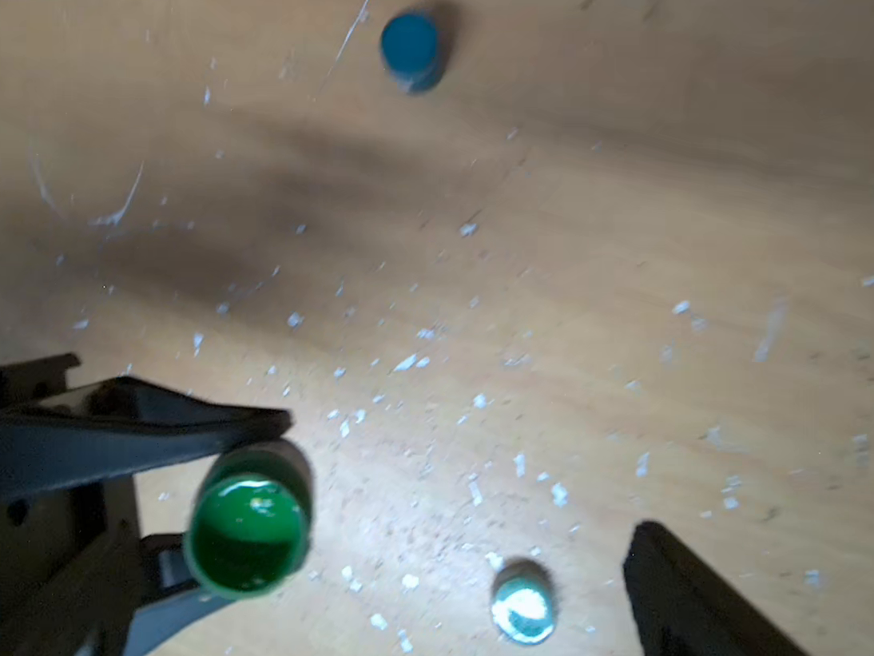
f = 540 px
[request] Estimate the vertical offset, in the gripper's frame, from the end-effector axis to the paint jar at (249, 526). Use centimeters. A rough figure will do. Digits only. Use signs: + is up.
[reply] -3
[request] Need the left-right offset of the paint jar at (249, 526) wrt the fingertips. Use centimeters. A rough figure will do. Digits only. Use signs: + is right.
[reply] -3
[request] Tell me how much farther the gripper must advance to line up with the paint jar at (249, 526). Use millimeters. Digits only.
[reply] 30
